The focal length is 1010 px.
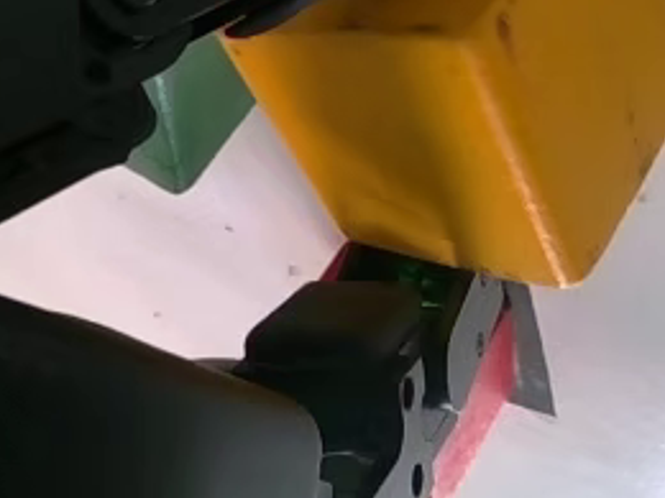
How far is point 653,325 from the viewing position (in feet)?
0.772

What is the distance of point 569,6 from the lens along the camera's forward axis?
129 millimetres

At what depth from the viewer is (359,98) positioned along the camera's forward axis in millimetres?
134

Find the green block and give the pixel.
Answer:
[164,95]

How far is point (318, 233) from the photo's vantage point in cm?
27.6

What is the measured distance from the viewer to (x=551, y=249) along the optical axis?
0.139m

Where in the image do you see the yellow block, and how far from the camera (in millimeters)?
[497, 54], 119 millimeters

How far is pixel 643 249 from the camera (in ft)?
0.711
